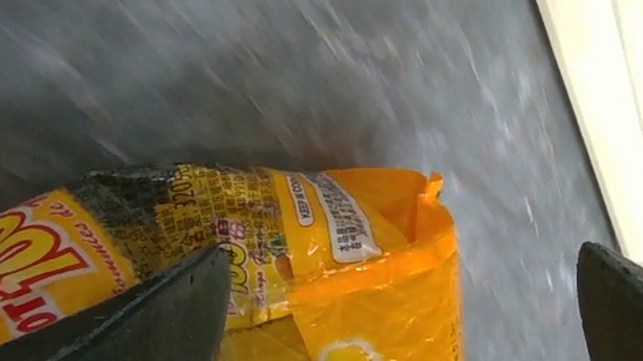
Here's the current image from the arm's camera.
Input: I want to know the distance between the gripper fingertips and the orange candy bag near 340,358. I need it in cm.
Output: 2.7 centimetres
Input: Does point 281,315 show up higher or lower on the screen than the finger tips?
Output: lower
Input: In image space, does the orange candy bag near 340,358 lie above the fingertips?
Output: no
